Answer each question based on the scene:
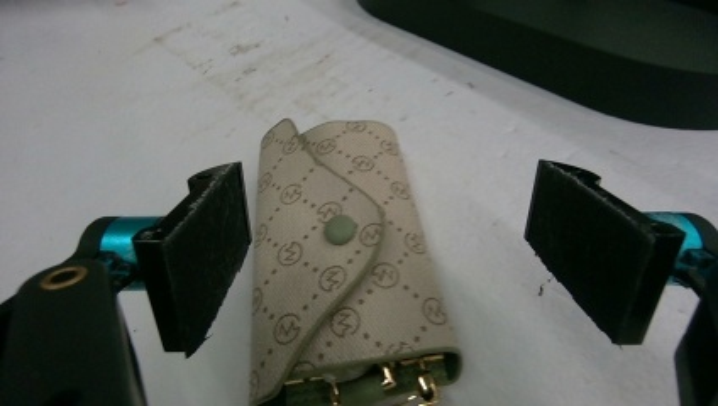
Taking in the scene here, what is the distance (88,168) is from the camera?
0.635ft

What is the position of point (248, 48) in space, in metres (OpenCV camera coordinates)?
(-0.077, -0.107, 0.255)

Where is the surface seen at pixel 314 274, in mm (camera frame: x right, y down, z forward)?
(-13, 21, 109)

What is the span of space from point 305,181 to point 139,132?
0.137m

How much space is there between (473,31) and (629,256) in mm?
176

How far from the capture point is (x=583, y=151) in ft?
0.553

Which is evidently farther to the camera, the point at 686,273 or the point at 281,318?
the point at 281,318

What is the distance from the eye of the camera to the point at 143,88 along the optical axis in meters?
0.236

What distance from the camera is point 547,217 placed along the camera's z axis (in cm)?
9.7

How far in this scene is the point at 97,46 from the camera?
0.281 m

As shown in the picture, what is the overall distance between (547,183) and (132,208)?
0.174 m

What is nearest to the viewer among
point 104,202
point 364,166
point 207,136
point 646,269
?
point 646,269

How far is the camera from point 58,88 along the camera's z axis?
0.813 feet

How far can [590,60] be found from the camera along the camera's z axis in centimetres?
17.2

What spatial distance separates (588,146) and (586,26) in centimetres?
11.4

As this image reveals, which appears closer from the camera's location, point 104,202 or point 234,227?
point 234,227

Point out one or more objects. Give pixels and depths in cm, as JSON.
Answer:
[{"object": "pouch", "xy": [344, 271], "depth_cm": 10.7}]

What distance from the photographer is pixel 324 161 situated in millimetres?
141
